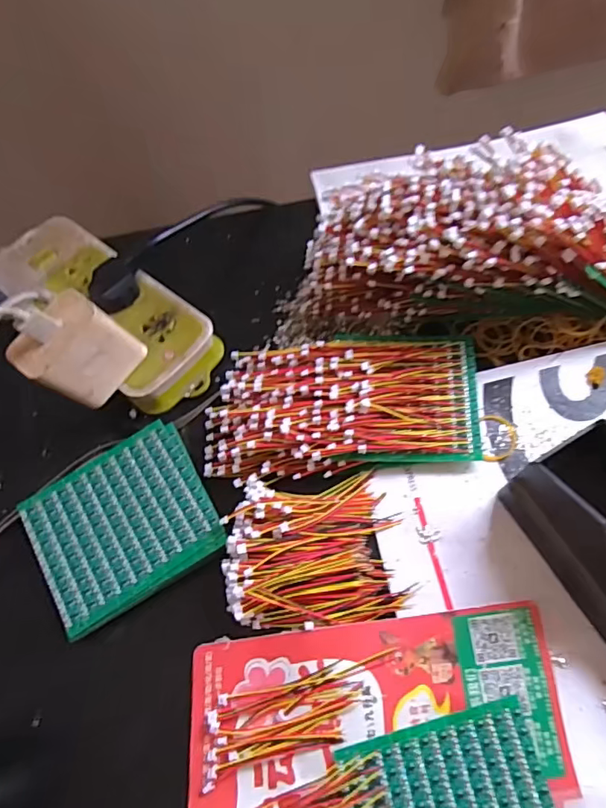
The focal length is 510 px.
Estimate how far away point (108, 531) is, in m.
0.311
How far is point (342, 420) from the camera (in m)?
0.331
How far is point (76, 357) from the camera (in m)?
0.299
